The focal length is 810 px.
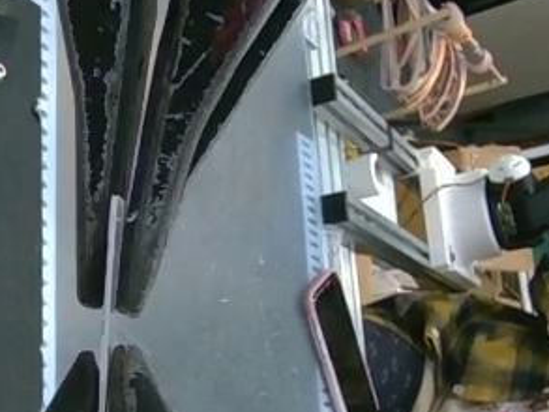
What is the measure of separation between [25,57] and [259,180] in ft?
0.957

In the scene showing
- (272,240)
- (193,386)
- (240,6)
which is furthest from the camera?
(272,240)

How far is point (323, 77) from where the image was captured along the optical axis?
0.855 metres

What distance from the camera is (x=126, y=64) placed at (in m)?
0.124

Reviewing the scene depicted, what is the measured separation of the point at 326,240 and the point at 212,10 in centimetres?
68.8

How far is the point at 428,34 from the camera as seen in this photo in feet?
10.363

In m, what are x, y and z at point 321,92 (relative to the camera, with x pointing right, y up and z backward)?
(0.043, 0.113, -0.848)

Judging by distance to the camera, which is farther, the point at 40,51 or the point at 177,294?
the point at 177,294

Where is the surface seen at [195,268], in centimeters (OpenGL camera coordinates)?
(-5.6, -4.4, -57.2)

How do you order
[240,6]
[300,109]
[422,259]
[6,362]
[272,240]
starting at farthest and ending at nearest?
[422,259] > [300,109] > [272,240] > [6,362] > [240,6]

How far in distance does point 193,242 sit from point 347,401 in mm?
259

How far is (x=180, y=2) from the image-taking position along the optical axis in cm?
11.8

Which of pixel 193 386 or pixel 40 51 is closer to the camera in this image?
pixel 40 51

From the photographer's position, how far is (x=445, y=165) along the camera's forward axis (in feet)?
3.604

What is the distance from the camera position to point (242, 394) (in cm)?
59.6

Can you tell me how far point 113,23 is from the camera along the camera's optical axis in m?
0.119

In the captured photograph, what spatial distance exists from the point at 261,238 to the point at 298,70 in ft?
0.741

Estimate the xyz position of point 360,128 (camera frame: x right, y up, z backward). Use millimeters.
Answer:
(88, 82, -914)

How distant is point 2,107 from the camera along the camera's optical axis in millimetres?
413

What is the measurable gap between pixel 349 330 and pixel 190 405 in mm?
274

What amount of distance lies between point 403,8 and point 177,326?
2.949 m

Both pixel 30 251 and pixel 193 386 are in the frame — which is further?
pixel 193 386

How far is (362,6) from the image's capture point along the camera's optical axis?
11.750 feet
